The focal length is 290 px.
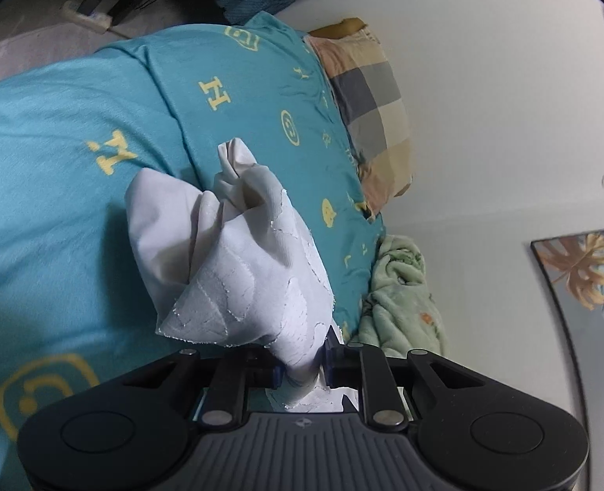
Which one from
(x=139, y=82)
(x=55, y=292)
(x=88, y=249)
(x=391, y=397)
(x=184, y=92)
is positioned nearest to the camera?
(x=391, y=397)

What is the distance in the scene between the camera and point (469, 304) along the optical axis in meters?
1.07

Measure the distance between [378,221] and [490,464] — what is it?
128.2 cm

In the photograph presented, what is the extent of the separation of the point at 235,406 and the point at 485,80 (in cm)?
150.5

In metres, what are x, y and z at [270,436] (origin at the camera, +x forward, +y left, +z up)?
(0.052, 0.007, -0.040)

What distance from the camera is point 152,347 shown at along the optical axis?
0.20 metres

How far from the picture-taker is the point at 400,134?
109.7 centimetres

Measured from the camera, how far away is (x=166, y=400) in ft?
0.20

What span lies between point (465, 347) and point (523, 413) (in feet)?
3.66

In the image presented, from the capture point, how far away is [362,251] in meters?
0.94

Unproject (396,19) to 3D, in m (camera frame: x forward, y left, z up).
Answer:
(0.935, -0.400, 0.988)

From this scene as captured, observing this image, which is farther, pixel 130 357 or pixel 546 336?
pixel 546 336

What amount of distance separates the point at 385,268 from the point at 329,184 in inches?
18.13

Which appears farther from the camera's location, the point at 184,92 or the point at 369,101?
the point at 369,101

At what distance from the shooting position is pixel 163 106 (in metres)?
0.25

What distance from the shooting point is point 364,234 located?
3.236 ft

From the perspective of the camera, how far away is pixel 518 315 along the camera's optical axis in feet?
3.05

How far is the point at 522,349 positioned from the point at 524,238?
634 mm

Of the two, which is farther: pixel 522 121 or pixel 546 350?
pixel 522 121

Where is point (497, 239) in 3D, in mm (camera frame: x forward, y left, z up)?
(1246, -987, 45)

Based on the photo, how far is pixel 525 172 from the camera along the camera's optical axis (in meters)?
1.21

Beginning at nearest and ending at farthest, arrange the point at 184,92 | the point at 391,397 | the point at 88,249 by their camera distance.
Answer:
the point at 391,397
the point at 88,249
the point at 184,92

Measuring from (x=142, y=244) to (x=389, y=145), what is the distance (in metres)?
1.12
